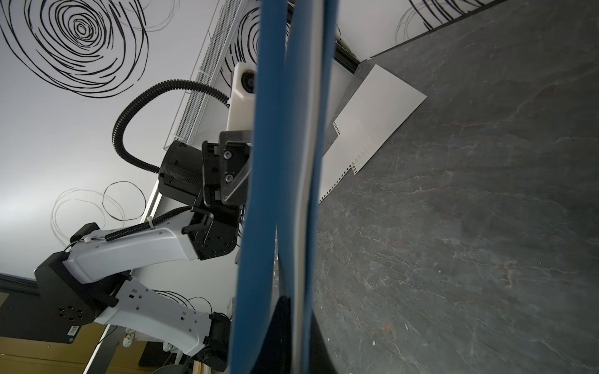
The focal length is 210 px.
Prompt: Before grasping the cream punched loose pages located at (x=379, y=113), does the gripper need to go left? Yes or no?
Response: no

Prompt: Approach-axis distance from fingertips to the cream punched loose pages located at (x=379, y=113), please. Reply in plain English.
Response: The along-axis distance from the fingertips to the cream punched loose pages located at (x=379, y=113) works out to 40.2 cm.

